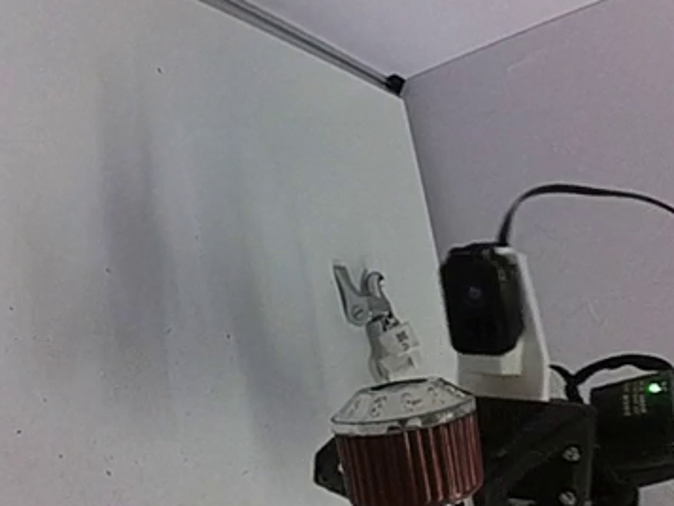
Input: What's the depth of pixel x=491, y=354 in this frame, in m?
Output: 0.308 meters
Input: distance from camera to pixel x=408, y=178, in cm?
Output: 87.4 centimeters
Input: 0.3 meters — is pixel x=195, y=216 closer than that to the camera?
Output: No
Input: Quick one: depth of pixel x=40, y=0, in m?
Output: 0.439 meters
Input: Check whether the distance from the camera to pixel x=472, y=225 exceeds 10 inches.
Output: Yes
